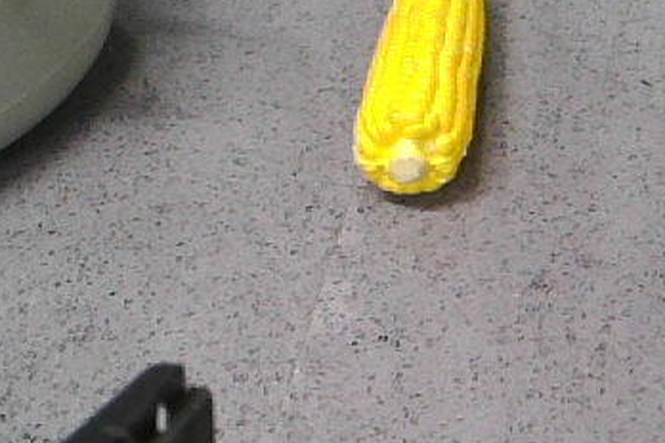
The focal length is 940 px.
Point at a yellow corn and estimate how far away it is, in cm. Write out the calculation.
Location: (421, 92)
Endpoints: (374, 55), (478, 70)
Span in pixels = √((478 - 374)² + (70 - 55)²) = 105 px
Actual span ≈ 4.5 cm
Depth = focal length · actual span / span in pixels = 940 · 4.5 / 105 = 40.3 cm
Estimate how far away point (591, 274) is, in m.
0.364
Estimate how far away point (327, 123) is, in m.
0.437
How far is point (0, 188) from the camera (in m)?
0.415
